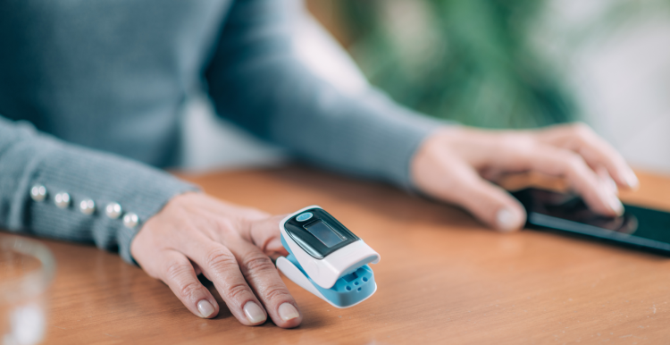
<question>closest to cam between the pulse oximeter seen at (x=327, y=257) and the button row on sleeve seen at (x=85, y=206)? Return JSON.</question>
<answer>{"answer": "pulse oximeter"}</answer>
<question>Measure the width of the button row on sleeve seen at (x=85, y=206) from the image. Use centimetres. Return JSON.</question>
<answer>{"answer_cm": 0.9}</answer>
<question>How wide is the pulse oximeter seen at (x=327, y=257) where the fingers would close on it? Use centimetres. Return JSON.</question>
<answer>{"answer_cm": 3.8}</answer>
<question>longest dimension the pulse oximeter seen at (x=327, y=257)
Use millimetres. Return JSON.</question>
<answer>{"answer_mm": 60}</answer>
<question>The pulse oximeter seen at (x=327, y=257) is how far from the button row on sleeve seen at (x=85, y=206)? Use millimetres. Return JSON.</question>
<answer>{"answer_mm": 174}</answer>
